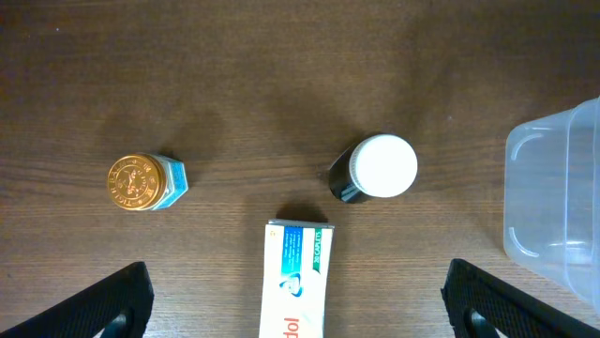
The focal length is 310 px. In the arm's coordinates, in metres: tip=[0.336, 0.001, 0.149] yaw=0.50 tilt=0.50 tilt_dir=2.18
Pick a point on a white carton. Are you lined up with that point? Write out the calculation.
White carton: pixel (296, 239)
Going straight down, the gripper lands at: (309, 222)
Gap right in the picture ≈ -0.009 m
Gap up in the picture ≈ -0.011 m
Picture right, in the arm's axes = (cos(yaw), sin(yaw)) = (cos(0.50), sin(0.50)) = (0.878, 0.479)
Picture up, in the arm's axes = (-sin(yaw), cos(yaw)) = (-0.479, 0.878)
Move = gap right × picture right + gap up × picture up = -0.009 × (0.878, 0.479) + (-0.011) × (-0.479, 0.878) = (-0.003, -0.014) m
New position = tip + move = (0.336, 0.001) + (-0.003, -0.014) = (0.333, -0.013) m
Length of the move = √((-0.003)² + (-0.014)²) = 0.014 m
Lined up (within 0.02 m)? 0.014 < 0.02, so yes
